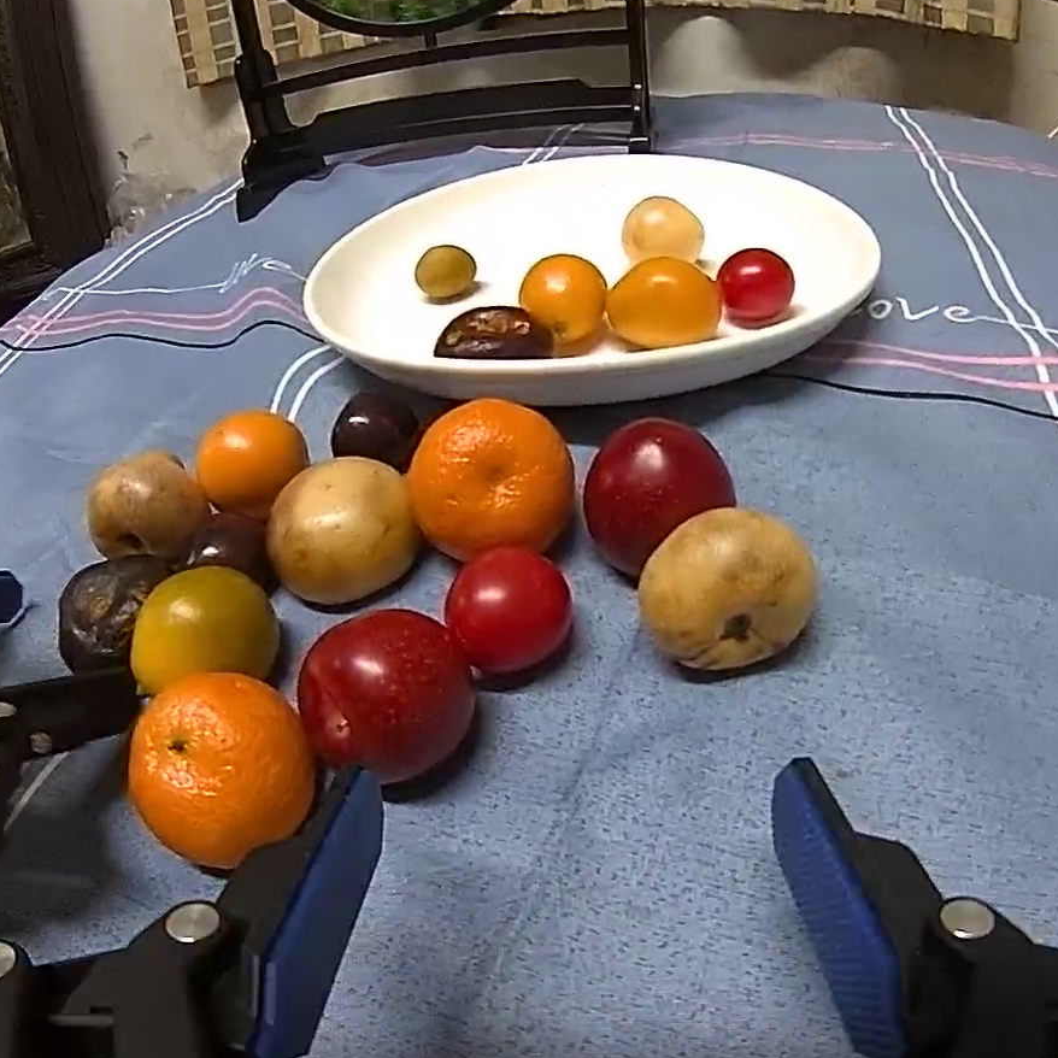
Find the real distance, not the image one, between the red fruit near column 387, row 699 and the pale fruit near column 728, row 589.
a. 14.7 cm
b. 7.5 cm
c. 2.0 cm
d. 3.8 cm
b
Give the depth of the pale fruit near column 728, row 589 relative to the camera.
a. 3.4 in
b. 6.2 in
b
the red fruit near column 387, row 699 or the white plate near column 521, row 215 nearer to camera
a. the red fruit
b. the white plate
a
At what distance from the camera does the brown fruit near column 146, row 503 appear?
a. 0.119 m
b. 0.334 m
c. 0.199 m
c
